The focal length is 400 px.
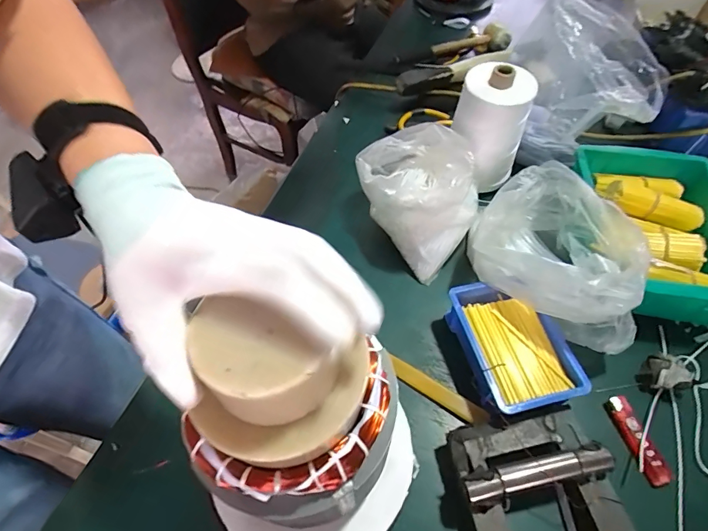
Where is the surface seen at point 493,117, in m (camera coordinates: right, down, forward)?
(0.185, -0.196, 0.530)

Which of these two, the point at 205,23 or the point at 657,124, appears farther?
the point at 205,23

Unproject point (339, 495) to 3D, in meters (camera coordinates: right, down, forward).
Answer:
(-0.010, 0.150, 0.260)

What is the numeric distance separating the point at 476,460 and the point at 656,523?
175 mm

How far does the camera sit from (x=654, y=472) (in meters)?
0.390

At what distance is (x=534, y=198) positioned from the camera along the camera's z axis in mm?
529

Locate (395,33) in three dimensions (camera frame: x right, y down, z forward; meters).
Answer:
(0.110, -0.605, 1.044)

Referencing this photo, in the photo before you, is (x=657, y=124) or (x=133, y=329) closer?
(x=133, y=329)

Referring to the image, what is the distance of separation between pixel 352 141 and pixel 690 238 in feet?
1.675

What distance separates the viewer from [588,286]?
1.269 ft

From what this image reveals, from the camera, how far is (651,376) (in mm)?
445

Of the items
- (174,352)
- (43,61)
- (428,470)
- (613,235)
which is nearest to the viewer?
(174,352)

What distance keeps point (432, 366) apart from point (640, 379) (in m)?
0.230

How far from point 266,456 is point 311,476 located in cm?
3.7

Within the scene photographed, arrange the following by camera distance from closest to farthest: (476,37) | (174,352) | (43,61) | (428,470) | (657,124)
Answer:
(174,352), (43,61), (428,470), (657,124), (476,37)

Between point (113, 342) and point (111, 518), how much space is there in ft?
0.977

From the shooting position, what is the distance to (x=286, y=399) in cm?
23.8

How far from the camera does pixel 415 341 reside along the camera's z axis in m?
0.492

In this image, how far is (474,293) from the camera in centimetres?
47.0

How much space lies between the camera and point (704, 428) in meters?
0.416

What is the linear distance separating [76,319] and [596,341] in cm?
64.8

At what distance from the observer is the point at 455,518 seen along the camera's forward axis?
0.374 metres
